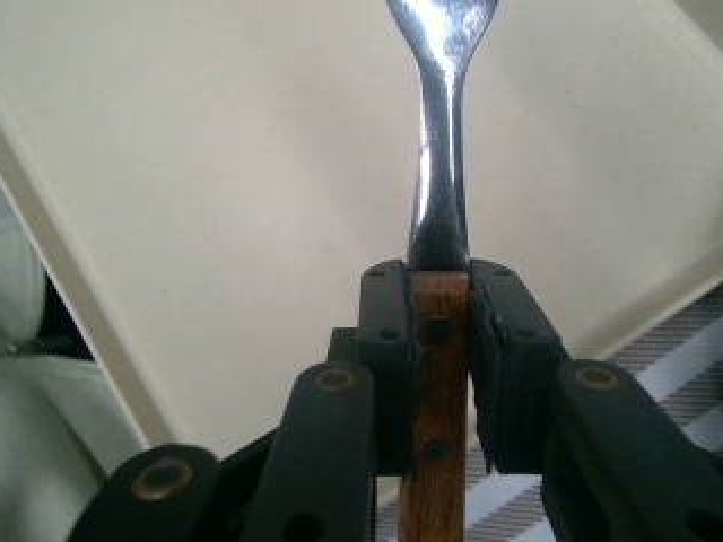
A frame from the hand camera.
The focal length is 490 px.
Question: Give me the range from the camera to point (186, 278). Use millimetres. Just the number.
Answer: 214

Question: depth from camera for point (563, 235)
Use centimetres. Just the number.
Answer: 17.4

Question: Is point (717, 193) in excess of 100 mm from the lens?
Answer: yes

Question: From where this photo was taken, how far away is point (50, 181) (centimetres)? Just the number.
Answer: 23.5

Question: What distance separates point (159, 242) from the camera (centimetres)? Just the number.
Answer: 21.9

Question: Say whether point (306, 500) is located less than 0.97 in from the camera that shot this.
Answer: no

